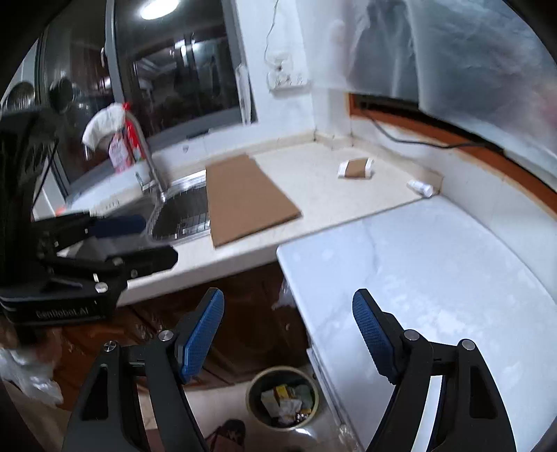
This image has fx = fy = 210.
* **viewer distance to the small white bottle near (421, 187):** 45 cm
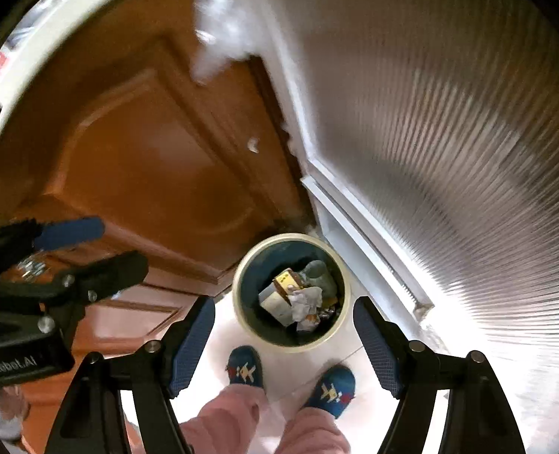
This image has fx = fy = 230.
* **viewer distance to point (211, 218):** 43 cm
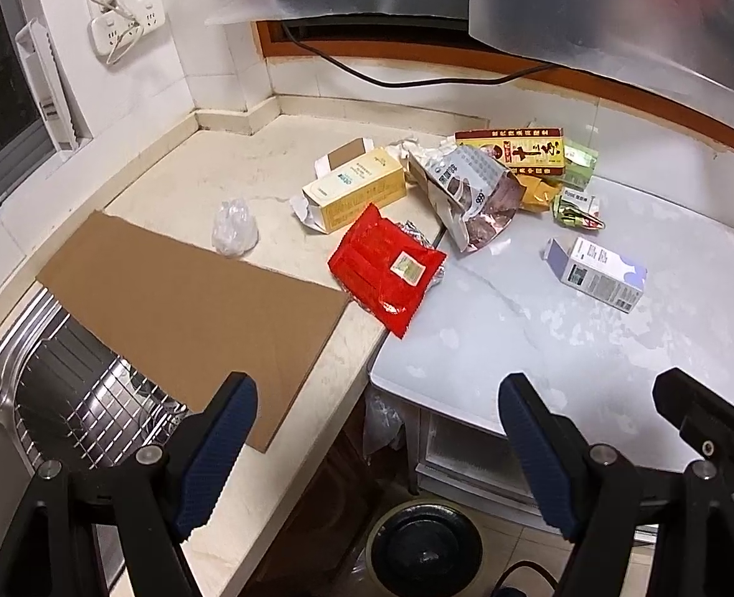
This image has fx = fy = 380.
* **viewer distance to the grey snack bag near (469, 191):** 42 cm
